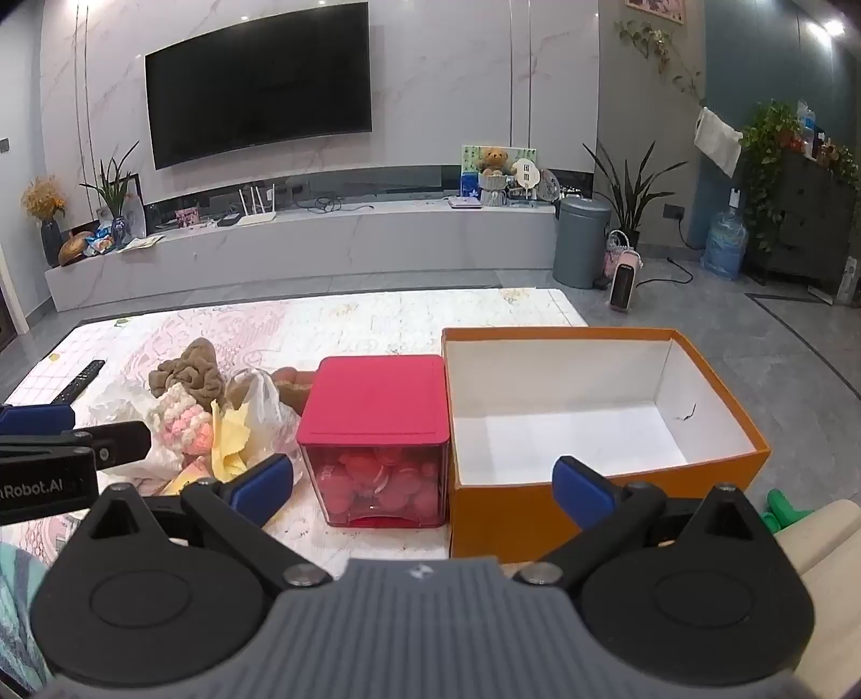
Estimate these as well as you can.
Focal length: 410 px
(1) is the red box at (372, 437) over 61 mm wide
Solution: yes
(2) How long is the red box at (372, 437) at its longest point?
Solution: around 158 mm
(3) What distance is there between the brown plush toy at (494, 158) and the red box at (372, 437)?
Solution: around 1846 mm
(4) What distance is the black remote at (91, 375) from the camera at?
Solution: around 547 mm
